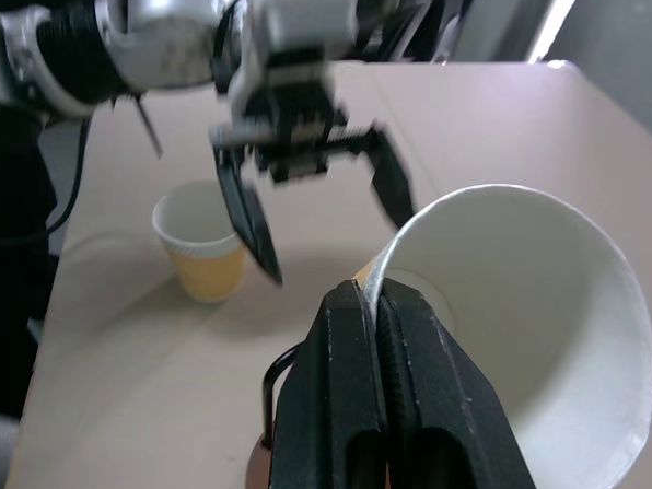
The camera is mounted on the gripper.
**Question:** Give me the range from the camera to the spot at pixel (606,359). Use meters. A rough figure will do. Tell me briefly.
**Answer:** The depth of the spot at pixel (606,359) is 0.11 meters.

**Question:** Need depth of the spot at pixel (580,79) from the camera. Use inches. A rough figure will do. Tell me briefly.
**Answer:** The spot at pixel (580,79) sits 31 inches from the camera.

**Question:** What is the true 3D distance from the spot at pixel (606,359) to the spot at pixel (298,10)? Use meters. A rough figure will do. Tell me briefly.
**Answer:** Going straight from the spot at pixel (606,359) to the spot at pixel (298,10) covers 0.16 meters.

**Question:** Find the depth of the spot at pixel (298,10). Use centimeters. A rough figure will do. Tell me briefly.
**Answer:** The estimated depth of the spot at pixel (298,10) from the camera is 18 centimeters.

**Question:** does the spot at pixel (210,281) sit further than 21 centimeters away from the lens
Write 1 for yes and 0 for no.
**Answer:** 1

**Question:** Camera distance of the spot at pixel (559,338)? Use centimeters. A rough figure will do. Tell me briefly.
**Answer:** The camera is separated from the spot at pixel (559,338) by 12 centimeters.

